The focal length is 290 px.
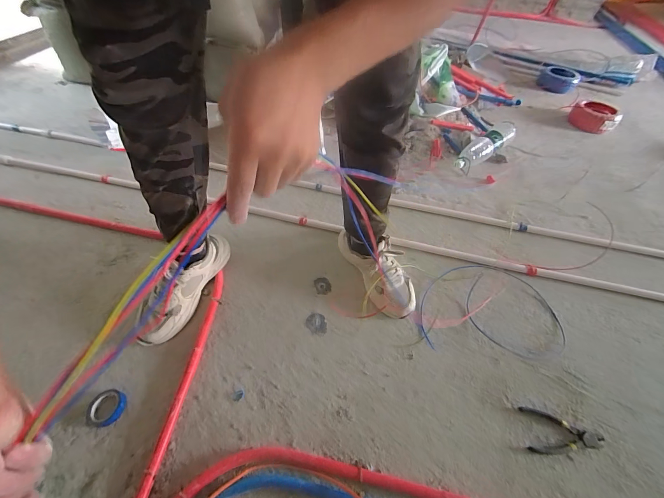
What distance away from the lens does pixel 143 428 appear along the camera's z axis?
1.853 ft

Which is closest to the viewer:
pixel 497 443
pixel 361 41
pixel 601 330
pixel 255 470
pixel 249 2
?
pixel 361 41

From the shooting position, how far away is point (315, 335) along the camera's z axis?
2.297 feet

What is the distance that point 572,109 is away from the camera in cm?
153.5

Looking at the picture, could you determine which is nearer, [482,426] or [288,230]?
[482,426]

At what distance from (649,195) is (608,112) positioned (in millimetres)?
569

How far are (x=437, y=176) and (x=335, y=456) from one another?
937 millimetres

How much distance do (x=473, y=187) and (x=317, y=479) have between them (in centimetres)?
101.4

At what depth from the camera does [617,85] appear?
5.692 feet

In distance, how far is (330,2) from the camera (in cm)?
36.7

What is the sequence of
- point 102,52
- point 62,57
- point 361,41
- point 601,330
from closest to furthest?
point 361,41, point 102,52, point 601,330, point 62,57

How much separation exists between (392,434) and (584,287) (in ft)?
2.342

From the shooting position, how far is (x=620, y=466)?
56.9 centimetres

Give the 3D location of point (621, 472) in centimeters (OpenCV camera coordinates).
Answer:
(55.2, 42.5, 56.1)

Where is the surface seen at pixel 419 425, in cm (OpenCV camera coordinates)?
(17.7, 35.6, 59.6)

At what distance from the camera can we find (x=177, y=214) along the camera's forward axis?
0.611 m

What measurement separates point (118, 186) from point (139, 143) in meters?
0.747

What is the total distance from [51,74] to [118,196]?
1.080m

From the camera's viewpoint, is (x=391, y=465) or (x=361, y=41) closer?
(x=361, y=41)

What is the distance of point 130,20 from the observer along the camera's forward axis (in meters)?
0.350

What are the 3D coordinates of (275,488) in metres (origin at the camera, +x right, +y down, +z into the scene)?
(-0.099, 0.421, 0.518)

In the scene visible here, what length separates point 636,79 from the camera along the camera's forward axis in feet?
5.701

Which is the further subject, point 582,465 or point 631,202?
point 631,202
